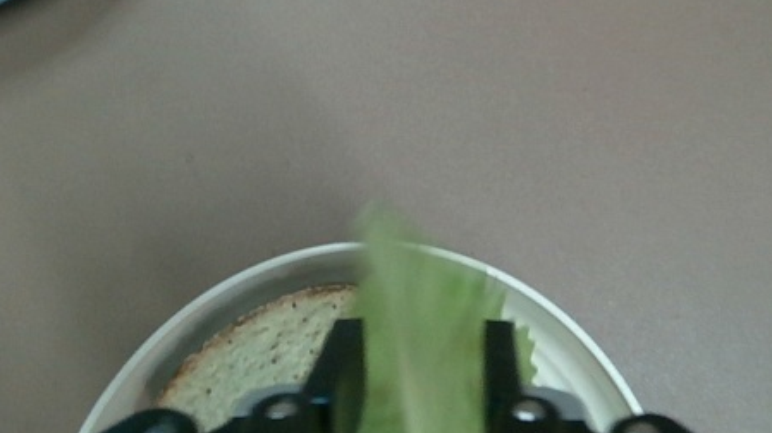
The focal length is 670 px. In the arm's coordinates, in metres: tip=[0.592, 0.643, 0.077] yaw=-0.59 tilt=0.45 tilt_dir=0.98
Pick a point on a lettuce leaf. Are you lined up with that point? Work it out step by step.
Lettuce leaf: at (425, 306)
Where the gripper would land: (430, 360)
Offset right in the image ≈ -0.003 m
Offset up in the image ≈ 0.016 m
Image right, in the arm's axes = (cos(yaw), sin(yaw)) = (cos(-0.59), sin(-0.59)) = (0.831, -0.556)
Image up, in the arm's axes = (-sin(yaw), cos(yaw)) = (0.556, 0.831)
Move = offset right × image right + offset up × image up = -0.003 × (0.831, -0.556) + 0.016 × (0.556, 0.831) = (0.006, 0.015) m
New position = tip + move = (0.592, 0.643) + (0.006, 0.015) = (0.598, 0.658) m
Length of the move = √(0.006² + 0.015²) = 0.016 m
Lined up (within 0.02 m)? 0.016 < 0.02, so yes
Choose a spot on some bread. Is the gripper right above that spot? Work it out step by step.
Bread: at (272, 347)
Where the gripper would land: (430, 360)
Offset right in the image ≈ -0.055 m
Offset up in the image ≈ 0.004 m
Image right, in the arm's axes = (cos(yaw), sin(yaw)) = (cos(-0.59), sin(-0.59)) = (0.831, -0.556)
Image up, in the arm's axes = (-sin(yaw), cos(yaw)) = (0.556, 0.831)
Move = offset right × image right + offset up × image up = -0.055 × (0.831, -0.556) + 0.004 × (0.556, 0.831) = (-0.043, 0.034) m
New position = tip + move = (0.592, 0.643) + (-0.043, 0.034) = (0.549, 0.677) m
Length of the move = √((-0.043)² + 0.034²) = 0.055 m
Lined up (within 0.02 m)? 0.055 ≥ 0.02, so no
